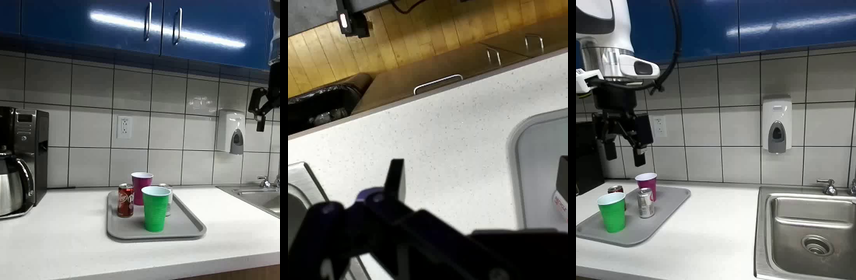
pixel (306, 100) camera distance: 82.3 cm
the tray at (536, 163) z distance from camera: 52.0 cm
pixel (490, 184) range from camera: 53.6 cm
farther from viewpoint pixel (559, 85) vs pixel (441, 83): pixel (441, 83)
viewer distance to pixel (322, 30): 122.8 cm
